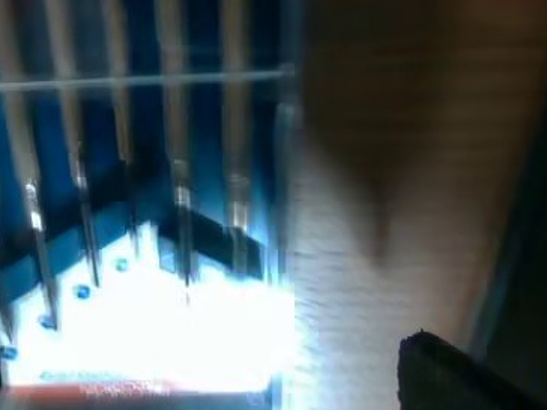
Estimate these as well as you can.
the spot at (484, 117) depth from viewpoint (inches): 4.1
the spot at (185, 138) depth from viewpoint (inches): 3.6
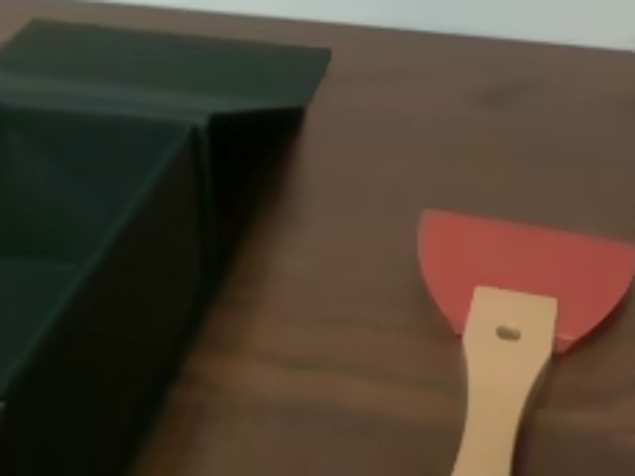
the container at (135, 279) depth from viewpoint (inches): 11.8
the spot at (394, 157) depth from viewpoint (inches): 18.7
